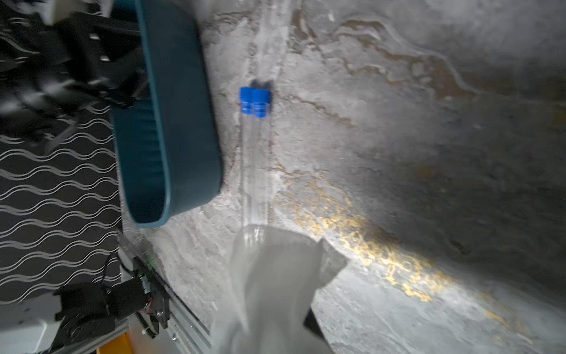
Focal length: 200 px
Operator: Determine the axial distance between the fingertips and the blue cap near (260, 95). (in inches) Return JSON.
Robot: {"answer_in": 4.3}
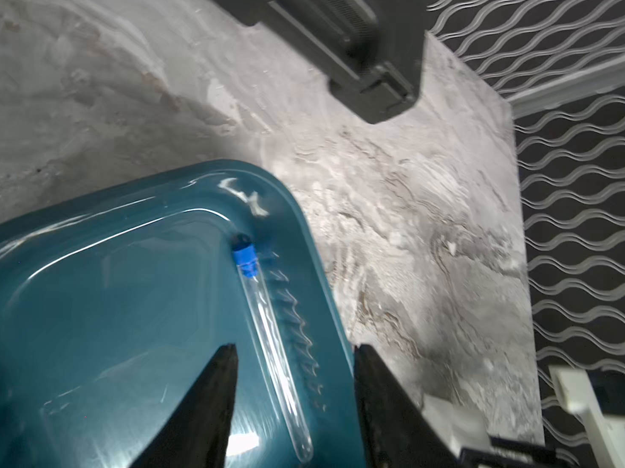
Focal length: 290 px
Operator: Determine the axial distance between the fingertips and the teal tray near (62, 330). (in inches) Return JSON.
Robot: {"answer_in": 1.6}
